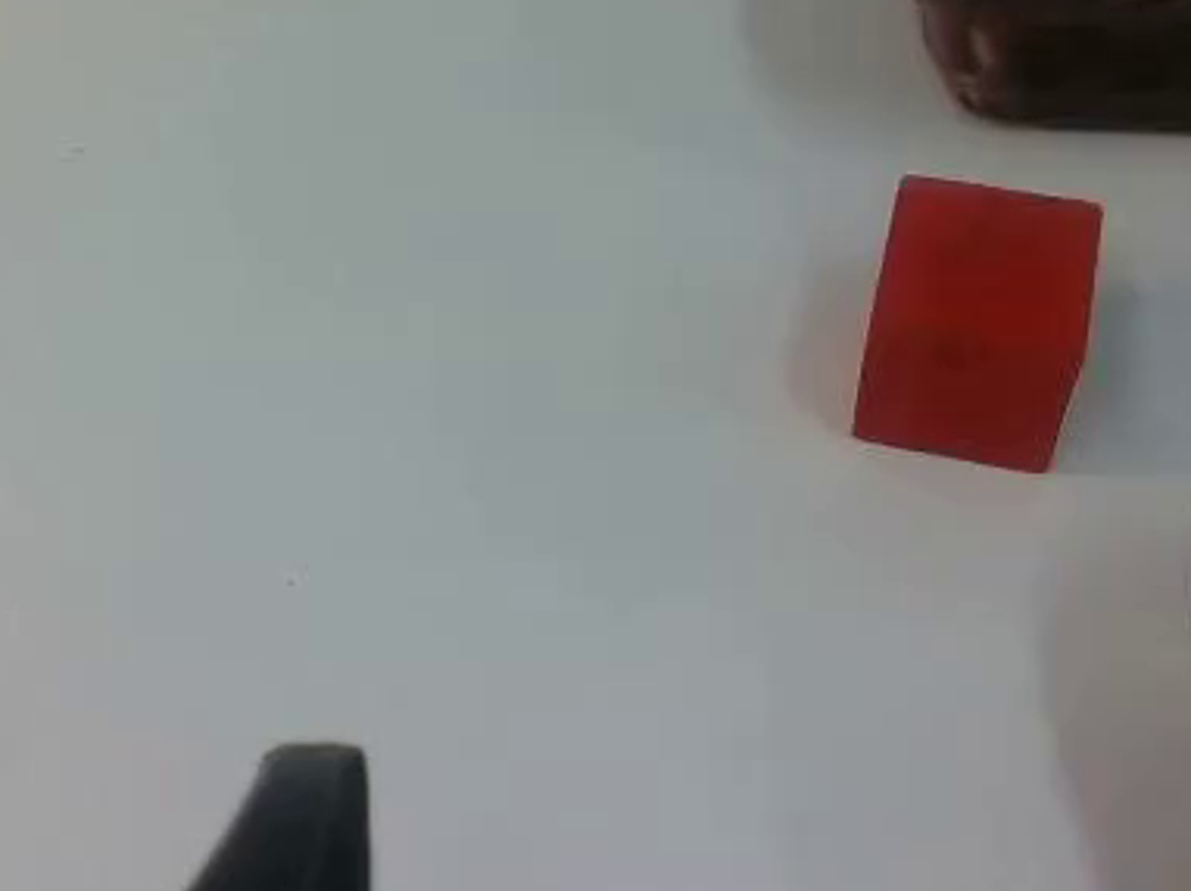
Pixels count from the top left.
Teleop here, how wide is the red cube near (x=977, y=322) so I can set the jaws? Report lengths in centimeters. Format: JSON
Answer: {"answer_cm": 4.9}
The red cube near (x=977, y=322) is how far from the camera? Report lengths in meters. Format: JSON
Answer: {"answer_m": 0.449}
